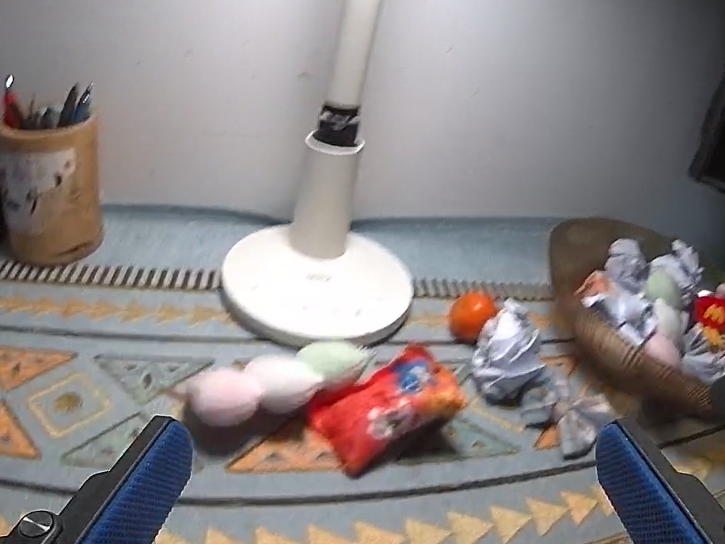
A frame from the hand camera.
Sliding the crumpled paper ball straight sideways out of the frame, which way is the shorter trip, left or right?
right
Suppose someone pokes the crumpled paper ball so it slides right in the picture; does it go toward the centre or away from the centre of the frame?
away from the centre
